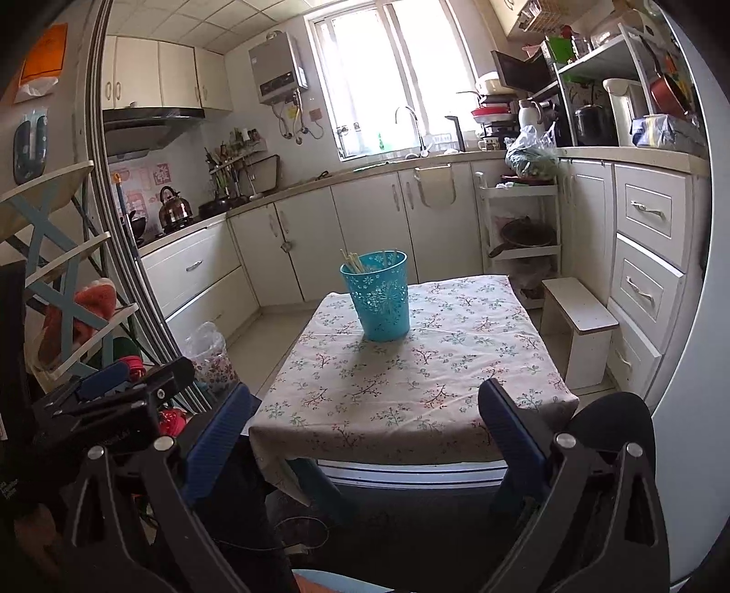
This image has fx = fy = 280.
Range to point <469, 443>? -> 33.7 cm.
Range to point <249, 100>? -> 166.1 cm.
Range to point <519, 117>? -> 107.2 cm.
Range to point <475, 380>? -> 41.4 cm.
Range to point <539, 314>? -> 116.3 cm.
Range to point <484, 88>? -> 122.2 cm.
